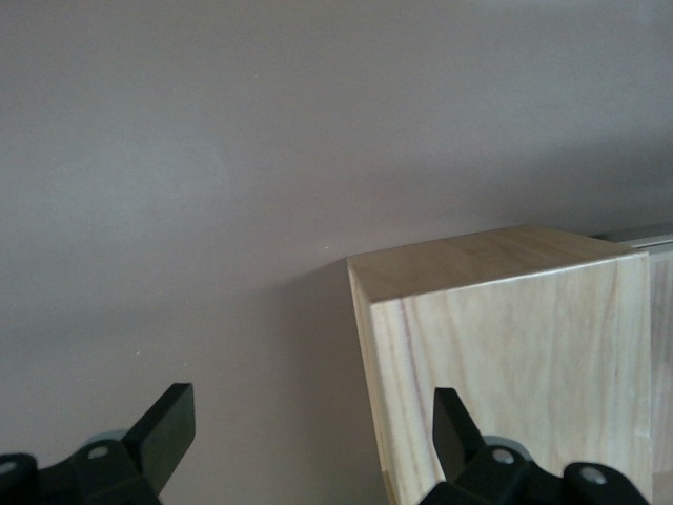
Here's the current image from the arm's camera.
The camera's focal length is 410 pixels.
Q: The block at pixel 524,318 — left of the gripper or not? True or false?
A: False.
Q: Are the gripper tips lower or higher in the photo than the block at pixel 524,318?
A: Lower.
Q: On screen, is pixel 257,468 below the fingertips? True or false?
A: True.
